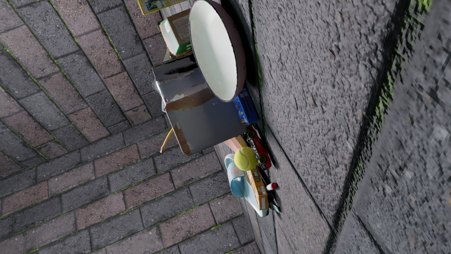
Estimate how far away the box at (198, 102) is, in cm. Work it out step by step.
Edge pixels: (175, 59), (216, 145)
True size: about 22.9 cm
Apparent size = sqrt((216 - 175)^2 + (145 - 59)^2) = 95 px
Focal length: about 320 px
Depth = focal length * true size / apparent size = 320 * 22.9 / 95 = 77.1 cm
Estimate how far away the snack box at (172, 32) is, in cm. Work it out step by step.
Edge pixels: (176, 13), (176, 57)
True size: about 12.1 cm
Apparent size = 57 - 13 = 44 px
Depth = focal length * true size / apparent size = 320 * 12.1 / 44 = 88.0 cm
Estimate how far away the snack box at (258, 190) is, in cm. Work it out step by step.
Edge pixels: (252, 169), (266, 208)
True size: about 11.8 cm
Apparent size = sqrt((266 - 252)^2 + (208 - 169)^2) = 41 px
Depth = focal length * true size / apparent size = 320 * 11.8 / 41 = 92.1 cm
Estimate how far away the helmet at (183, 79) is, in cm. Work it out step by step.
Edge pixels: (162, 110), (210, 91)
True size: about 17.0 cm
Apparent size = sqrt((210 - 162)^2 + (110 - 91)^2) = 52 px
Depth = focal length * true size / apparent size = 320 * 17.0 / 52 = 104.6 cm
